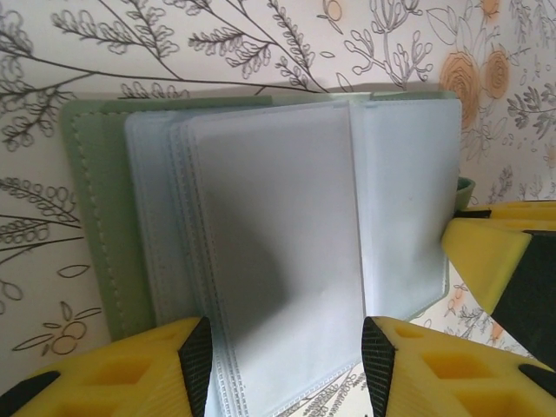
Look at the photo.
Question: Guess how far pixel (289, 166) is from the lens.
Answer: I'd say 10.3 cm.

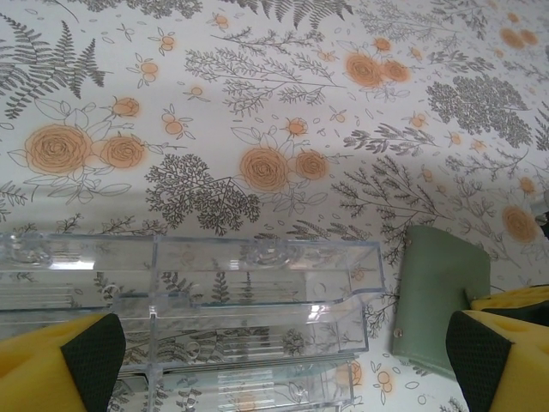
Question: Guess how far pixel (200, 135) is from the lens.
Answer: I'd say 26.5 cm.

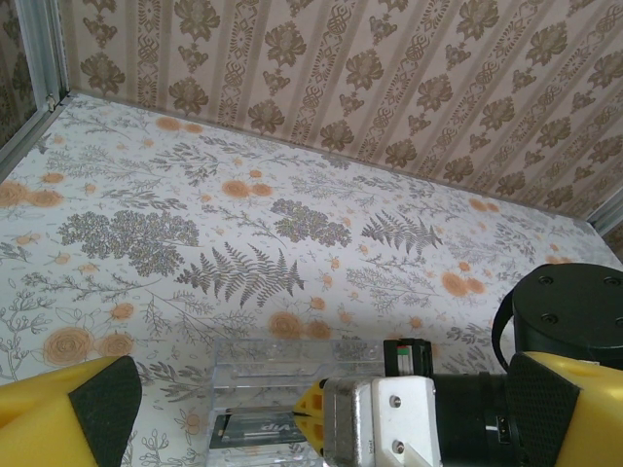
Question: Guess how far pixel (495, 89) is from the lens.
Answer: I'd say 69.2 cm.

